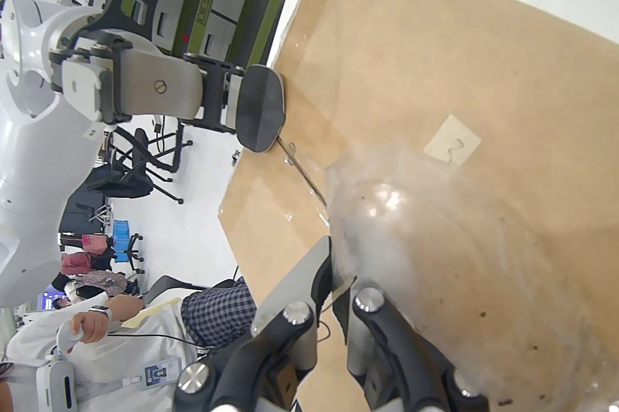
object width the small pale square label ... 2 centimetres
